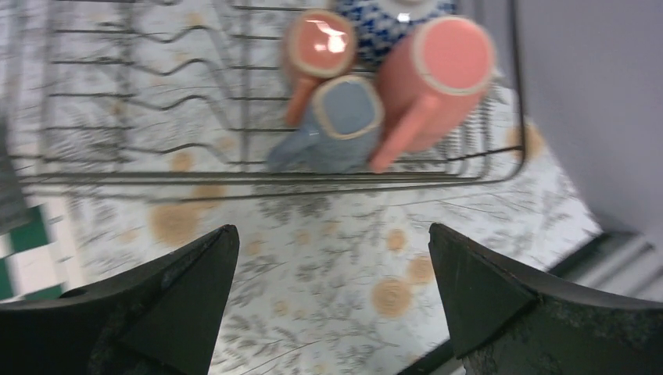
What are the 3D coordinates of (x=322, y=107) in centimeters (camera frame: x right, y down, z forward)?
(-0.8, -5.5, 22.4)

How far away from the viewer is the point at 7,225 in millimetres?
292

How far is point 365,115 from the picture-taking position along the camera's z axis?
226mm

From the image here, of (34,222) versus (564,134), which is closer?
(34,222)

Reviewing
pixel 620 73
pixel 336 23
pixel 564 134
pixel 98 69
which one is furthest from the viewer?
pixel 564 134

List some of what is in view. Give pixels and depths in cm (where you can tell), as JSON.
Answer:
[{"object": "big pink mug", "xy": [446, 70], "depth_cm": 22.0}, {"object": "grey-blue mug", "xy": [343, 117], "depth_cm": 22.4}, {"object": "dish rack", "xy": [266, 178]}, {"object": "small pink mug", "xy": [319, 45], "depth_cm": 23.2}]

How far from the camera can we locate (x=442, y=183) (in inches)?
13.61

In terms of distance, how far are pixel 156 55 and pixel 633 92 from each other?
0.443 metres

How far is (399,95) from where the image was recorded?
0.795 ft

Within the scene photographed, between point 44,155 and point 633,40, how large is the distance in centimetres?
52.1

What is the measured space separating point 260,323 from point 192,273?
0.774 feet

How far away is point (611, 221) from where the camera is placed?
373mm

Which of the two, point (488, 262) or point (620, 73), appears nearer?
point (488, 262)

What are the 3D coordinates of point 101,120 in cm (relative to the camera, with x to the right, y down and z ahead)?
(-22.3, -6.7, 32.0)

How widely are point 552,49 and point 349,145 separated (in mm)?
256

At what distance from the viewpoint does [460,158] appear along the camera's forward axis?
1.148 ft

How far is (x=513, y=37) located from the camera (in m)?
0.358

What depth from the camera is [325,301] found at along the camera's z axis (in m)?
0.323
